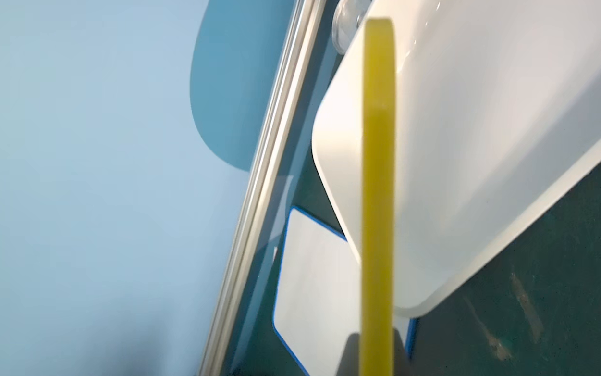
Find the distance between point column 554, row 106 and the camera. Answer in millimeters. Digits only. 213
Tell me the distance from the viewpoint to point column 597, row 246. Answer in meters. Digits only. 0.194
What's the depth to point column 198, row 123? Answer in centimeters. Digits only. 48.2
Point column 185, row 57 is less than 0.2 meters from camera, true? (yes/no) No
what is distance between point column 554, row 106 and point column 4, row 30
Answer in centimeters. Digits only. 50.8
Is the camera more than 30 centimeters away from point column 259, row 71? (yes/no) Yes
